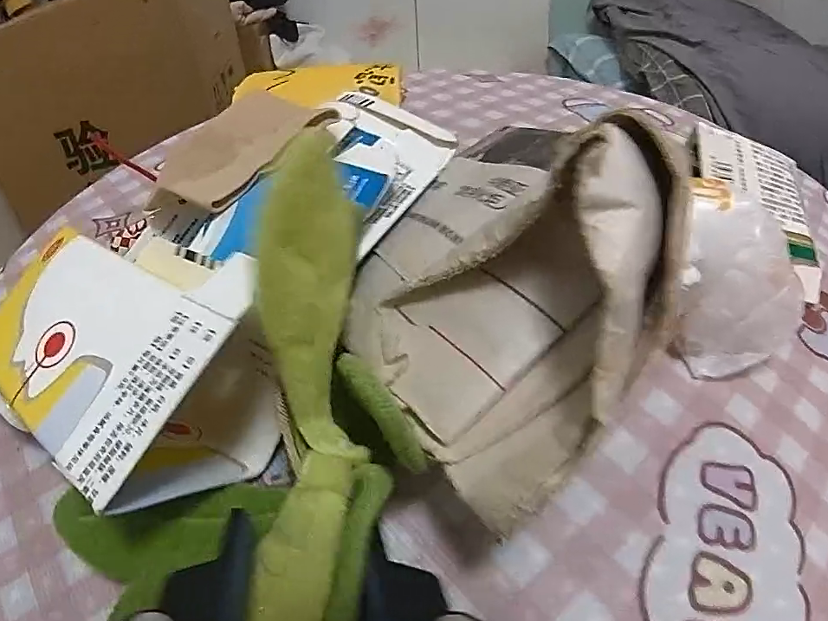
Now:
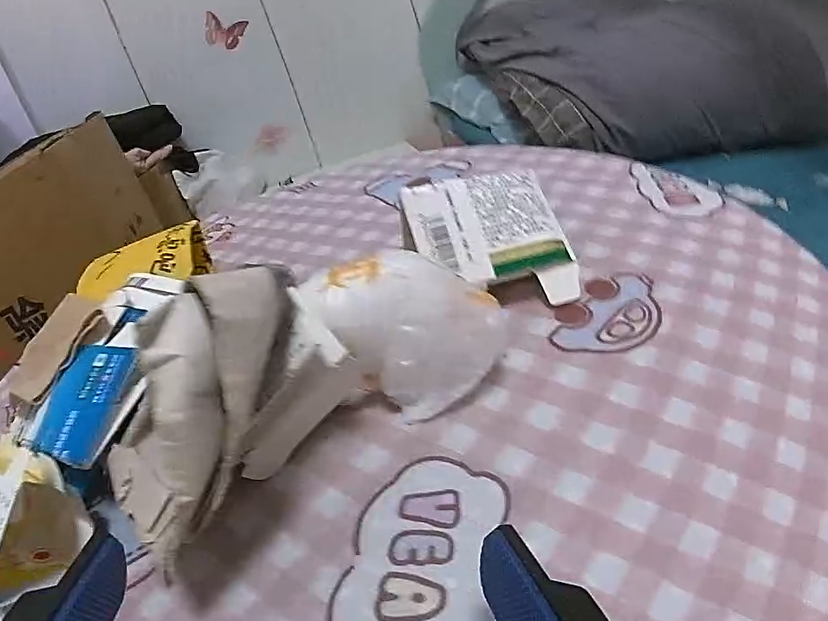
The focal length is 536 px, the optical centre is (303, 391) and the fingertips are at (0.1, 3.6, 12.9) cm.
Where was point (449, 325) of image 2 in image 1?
[766, 287]
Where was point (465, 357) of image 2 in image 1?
[766, 326]
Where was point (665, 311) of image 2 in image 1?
out of view
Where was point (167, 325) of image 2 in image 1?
[605, 159]
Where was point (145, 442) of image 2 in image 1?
[422, 307]
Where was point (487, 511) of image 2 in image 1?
[777, 501]
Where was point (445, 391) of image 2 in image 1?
[733, 354]
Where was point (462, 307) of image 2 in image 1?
[780, 273]
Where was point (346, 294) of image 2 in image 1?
[699, 213]
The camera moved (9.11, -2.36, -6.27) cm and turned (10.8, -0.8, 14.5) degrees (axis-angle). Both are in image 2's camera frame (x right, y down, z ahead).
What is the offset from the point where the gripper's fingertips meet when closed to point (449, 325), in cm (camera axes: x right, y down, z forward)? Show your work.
Match in image 1: (766, 287)
Lens distortion: too large to triangulate
Depth ~ 19.1 cm
Right of the camera ~ 5.4 cm
Down from the camera ~ -2.4 cm
Offset = (right, down, depth) - fingertips = (5.4, -2.4, 19.1) - (0.1, 3.6, 12.9) = (5.3, -6.0, 6.2) cm
Between the fingers? no
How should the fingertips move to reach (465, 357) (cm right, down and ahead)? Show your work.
Match in image 1: (766, 326)
Lens distortion: too large to triangulate
Depth ~ 19.4 cm
Right of the camera ~ 6.0 cm
Down from the camera ~ -1.3 cm
Offset = (right, down, depth) - fingertips = (6.0, -1.3, 19.4) - (0.1, 3.6, 12.9) = (5.9, -4.9, 6.5) cm
Between the fingers? no
